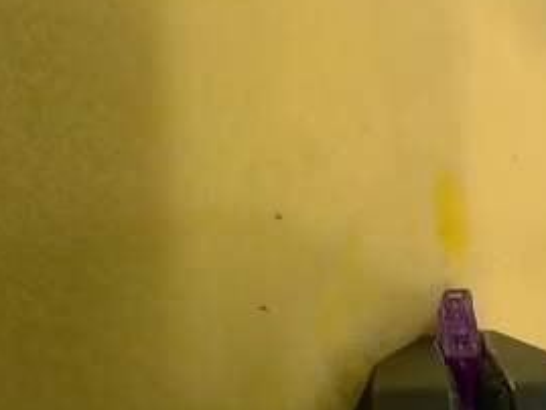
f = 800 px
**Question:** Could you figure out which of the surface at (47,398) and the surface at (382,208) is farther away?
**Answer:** surface at (382,208)

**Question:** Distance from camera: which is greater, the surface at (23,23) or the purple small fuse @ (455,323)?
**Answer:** purple small fuse @ (455,323)

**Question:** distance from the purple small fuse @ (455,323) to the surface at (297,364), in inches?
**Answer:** 0.9

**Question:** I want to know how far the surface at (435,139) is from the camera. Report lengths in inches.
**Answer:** 4.6

